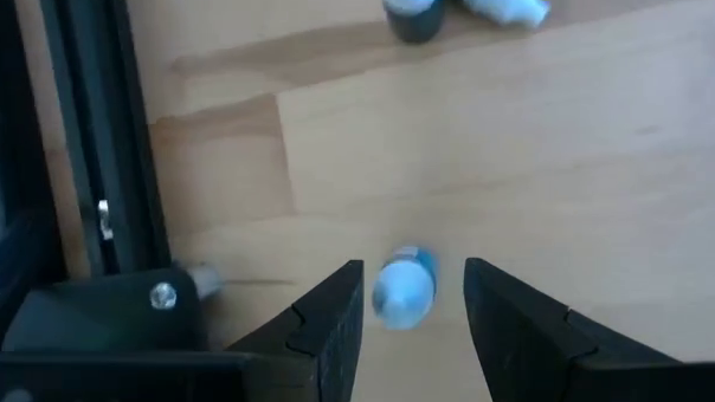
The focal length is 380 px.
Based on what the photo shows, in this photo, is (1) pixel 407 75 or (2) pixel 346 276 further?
(1) pixel 407 75

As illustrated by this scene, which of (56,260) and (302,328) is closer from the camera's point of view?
(302,328)

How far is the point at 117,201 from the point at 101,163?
0.050 feet

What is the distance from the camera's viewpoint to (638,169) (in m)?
0.12

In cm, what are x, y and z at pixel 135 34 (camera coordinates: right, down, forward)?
(-9.0, -6.7, 15.8)

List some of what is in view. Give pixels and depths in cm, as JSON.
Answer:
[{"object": "small blue bottle", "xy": [403, 286], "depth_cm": 10.6}]

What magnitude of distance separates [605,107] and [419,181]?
6.5 cm

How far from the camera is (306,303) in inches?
2.96

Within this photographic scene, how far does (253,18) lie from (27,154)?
109 millimetres

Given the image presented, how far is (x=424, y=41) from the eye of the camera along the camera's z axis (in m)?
0.13

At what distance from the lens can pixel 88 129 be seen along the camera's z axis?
14.7cm

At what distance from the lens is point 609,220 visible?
125 mm

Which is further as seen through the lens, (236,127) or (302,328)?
(236,127)

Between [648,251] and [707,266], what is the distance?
1.8 cm

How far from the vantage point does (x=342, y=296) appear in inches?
3.09

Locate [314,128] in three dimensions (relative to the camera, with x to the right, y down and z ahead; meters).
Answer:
(-0.016, -0.027, 0.144)

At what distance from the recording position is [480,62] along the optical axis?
131 millimetres

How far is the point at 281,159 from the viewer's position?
14.7 centimetres
